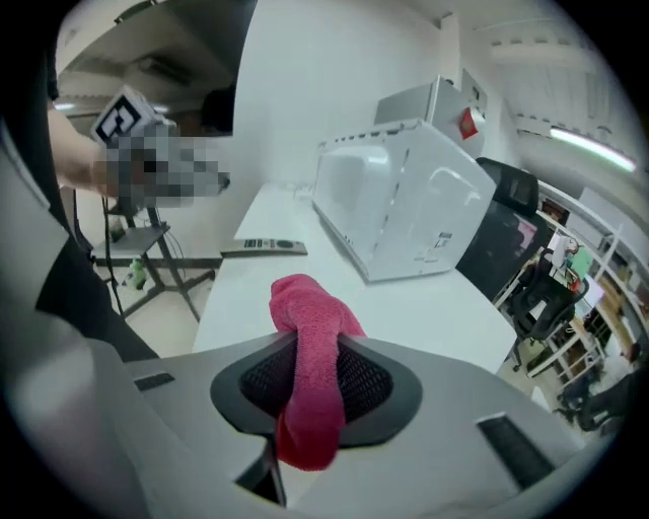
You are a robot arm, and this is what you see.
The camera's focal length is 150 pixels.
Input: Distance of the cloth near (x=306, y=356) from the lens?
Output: 3.2 in
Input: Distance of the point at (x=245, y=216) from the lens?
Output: 17.8 in
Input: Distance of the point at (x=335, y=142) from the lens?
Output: 13.7 in
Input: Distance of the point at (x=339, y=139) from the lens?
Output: 12.7 in
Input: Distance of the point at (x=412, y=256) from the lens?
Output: 9.6 in
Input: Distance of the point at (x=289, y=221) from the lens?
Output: 17.9 in
